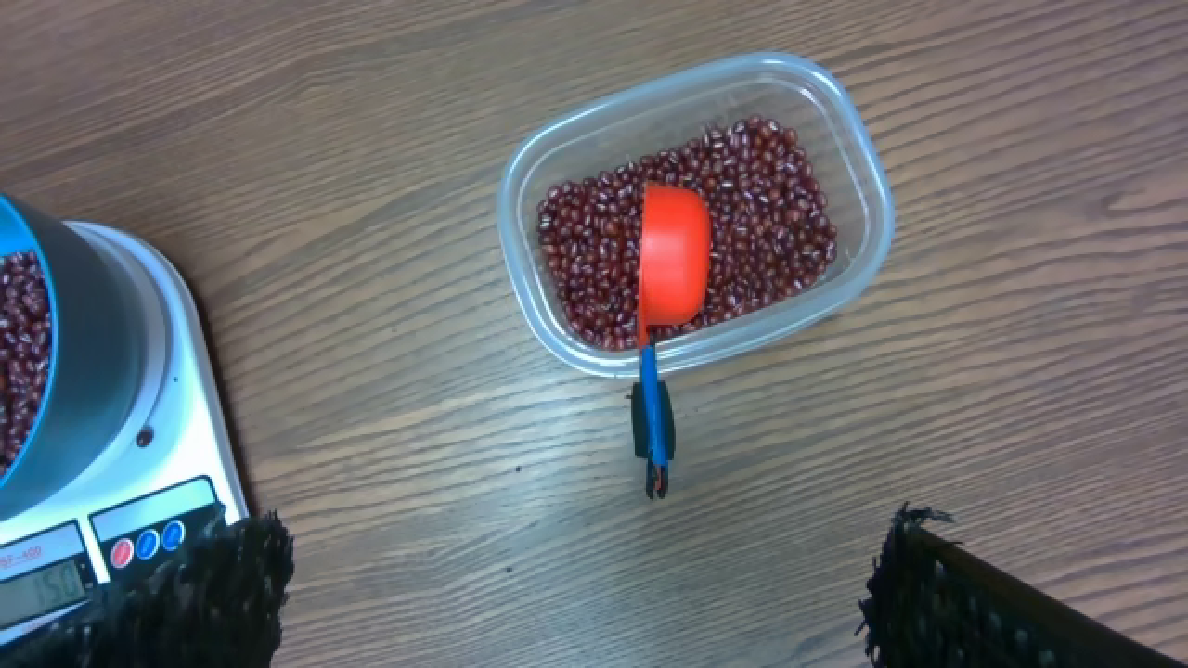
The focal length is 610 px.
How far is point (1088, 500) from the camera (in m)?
0.295
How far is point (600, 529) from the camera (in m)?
0.309
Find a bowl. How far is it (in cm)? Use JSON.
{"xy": [776, 86], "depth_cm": 26.6}
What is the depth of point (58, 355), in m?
0.232
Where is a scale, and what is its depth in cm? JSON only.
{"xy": [93, 539], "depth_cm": 30.6}
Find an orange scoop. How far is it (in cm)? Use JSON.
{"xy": [674, 238], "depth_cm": 25.0}
